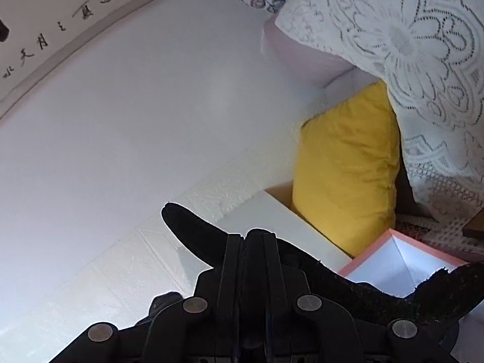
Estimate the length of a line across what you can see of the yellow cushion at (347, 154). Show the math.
Physical span ≈ 32.4 cm
Edges: (339, 248), (353, 95)
Apparent span = sqrt((353 - 339)^2 + (248 - 95)^2) = 154 px
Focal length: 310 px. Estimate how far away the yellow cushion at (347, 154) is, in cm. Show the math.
Distance = focal length * physical span / apparent span = 310 * 32.4 / 154 = 65.2 cm
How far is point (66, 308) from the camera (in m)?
0.783
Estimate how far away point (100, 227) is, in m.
0.814
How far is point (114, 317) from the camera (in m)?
0.820
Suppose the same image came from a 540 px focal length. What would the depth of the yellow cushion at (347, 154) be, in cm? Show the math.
Distance = focal length * physical span / apparent span = 540 * 32.4 / 154 = 113.6 cm
